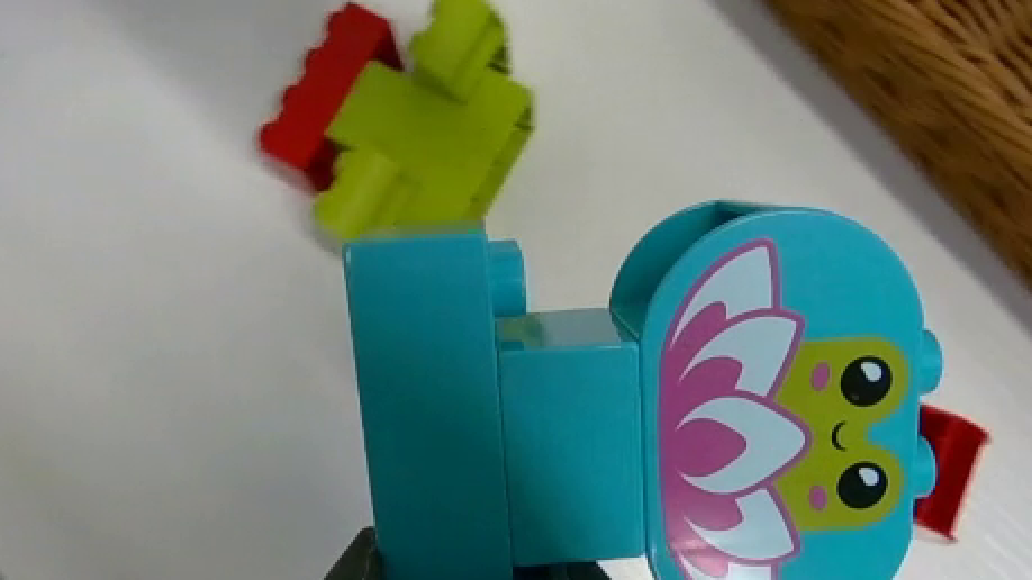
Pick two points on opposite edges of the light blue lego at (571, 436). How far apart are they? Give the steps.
Real span ≈ 1.9 cm
Edge pixels: (503, 441), (640, 432)
Span in pixels = √((640 − 503)² + (441 − 432)²) = 137 px
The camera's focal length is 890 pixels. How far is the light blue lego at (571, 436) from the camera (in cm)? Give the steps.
Depth = focal length × real span ÷ span in pixels = 890 × 1.9 ÷ 137 = 12.3 cm
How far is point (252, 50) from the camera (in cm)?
34.6
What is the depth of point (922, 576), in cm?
30.8
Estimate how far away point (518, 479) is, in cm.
12.3
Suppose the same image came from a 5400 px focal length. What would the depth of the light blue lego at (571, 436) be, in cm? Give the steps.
Depth = focal length × real span ÷ span in pixels = 5400 × 1.9 ÷ 137 = 74.9 cm
